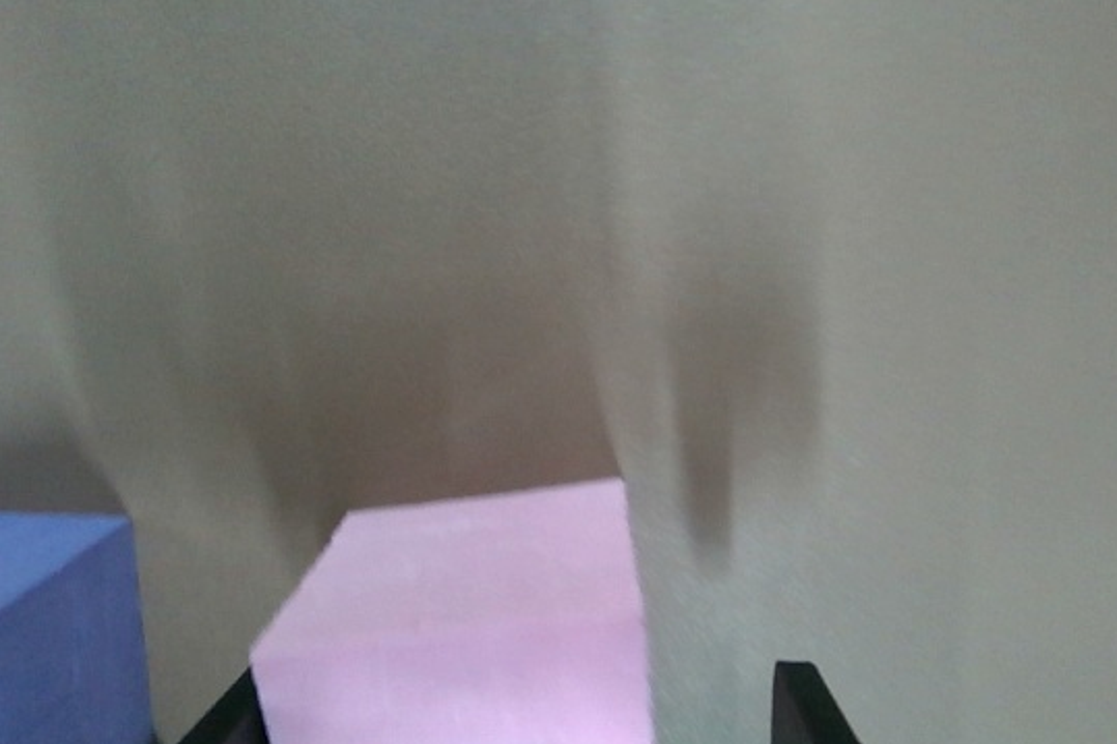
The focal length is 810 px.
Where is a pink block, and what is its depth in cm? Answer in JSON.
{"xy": [452, 678], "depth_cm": 12.1}
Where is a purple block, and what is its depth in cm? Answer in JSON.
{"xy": [30, 616], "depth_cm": 14.7}
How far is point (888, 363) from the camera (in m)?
0.17
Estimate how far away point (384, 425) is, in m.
0.18
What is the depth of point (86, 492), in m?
0.18
